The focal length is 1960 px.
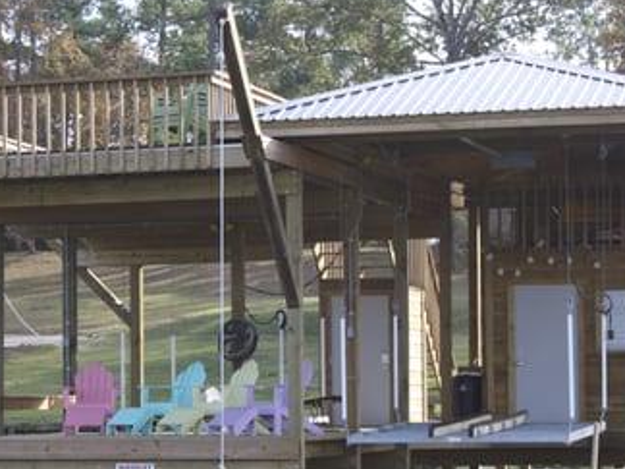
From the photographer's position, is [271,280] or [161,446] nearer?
[161,446]

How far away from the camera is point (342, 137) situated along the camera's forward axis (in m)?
21.7

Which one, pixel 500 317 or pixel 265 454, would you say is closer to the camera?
pixel 265 454

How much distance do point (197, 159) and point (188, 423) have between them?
2.90m

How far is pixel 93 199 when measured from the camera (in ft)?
73.4

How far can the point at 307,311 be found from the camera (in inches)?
2143

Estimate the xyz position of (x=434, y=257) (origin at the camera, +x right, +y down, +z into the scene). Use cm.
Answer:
(230, 44, 3700)

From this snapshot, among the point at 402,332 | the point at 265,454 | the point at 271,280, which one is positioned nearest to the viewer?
the point at 265,454

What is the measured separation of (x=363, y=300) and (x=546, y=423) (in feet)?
22.5

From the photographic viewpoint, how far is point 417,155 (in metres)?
25.3

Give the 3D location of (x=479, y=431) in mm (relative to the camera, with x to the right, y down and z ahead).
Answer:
(1862, 2198, 21945)

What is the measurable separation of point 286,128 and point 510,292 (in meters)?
6.38

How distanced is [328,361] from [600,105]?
11.5m

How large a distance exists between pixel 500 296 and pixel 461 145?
10.2ft

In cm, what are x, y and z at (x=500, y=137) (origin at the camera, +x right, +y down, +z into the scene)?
(221, -113, 2319)

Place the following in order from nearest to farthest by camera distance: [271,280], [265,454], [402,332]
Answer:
[265,454] < [402,332] < [271,280]

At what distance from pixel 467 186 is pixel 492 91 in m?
5.25

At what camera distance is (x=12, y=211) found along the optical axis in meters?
24.3

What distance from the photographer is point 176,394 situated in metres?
22.0

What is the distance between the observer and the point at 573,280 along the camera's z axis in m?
26.3

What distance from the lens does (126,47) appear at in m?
69.8

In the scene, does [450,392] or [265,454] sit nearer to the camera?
[265,454]

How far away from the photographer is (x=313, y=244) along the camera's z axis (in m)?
31.7
